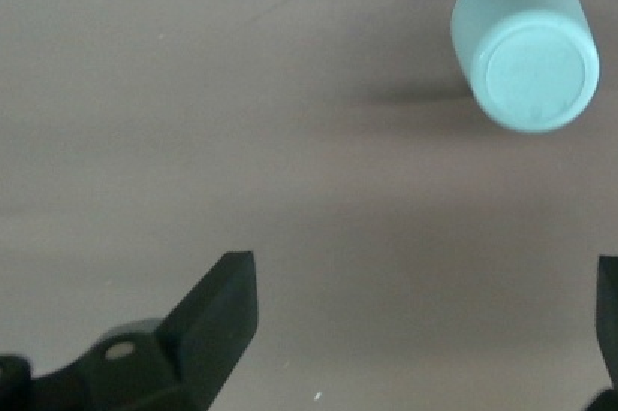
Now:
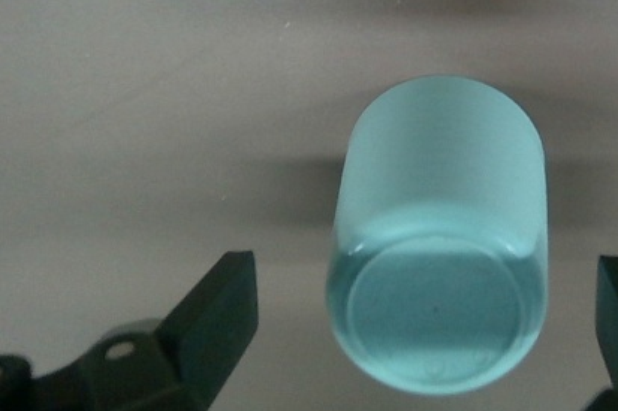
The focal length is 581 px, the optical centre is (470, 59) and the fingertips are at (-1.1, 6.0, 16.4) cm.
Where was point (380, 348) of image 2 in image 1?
[505, 100]
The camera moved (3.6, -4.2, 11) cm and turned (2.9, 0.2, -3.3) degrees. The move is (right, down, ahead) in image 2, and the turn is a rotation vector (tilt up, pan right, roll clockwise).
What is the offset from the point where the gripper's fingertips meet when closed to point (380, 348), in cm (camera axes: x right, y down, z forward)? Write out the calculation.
Same point in image 1: (505, 100)
Lens distortion: small
With the camera's turn undone = (505, 100) rotated by (-2.9, -0.2, 3.3) degrees = (500, 132)
Shift in y = 132 - 348 = -216 px
Pixels from centre = 132 - 59 = 73 px
Depth = (focal length · move down - pixels from centre · move ahead) / shift = (581 · (-4.2) - 73 · 11) / (-216) = (-2440.2 - 803) / (-216) = -3243.2 / (-216) = 15.0 cm
Right of the camera = (x - centre x) · depth / focal length = (380 - 470) · 15.0 / 581 = -2.3 cm
Down from the camera = (y - centre y) · depth / focal length = (348 - 59) · 15.0 / 581 = 7.5 cm
From the fingertips = (right, down, depth) - fingertips = (-2.3, 7.5, 15.0) - (-1.1, 6.0, 16.4) = (-1.2, 1.5, -1.4) cm
Between the fingers? maybe
